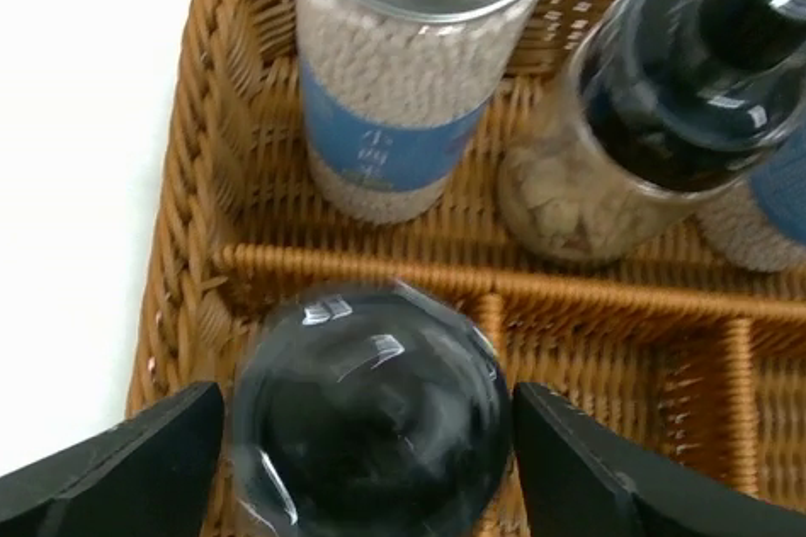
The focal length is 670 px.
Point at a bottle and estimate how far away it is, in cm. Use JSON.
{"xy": [691, 84], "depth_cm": 16.2}
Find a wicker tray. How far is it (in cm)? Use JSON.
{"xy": [769, 381], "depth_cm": 26.6}
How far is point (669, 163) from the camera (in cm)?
17.4
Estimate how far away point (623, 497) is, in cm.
8.2
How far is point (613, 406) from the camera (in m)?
0.26
